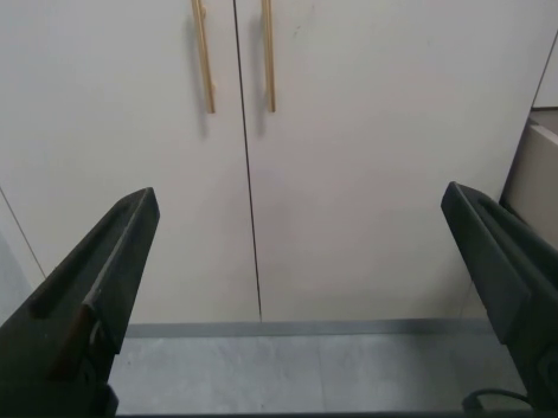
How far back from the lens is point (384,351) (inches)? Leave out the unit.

32.2

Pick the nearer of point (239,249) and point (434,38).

point (434,38)

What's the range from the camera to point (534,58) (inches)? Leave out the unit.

19.9

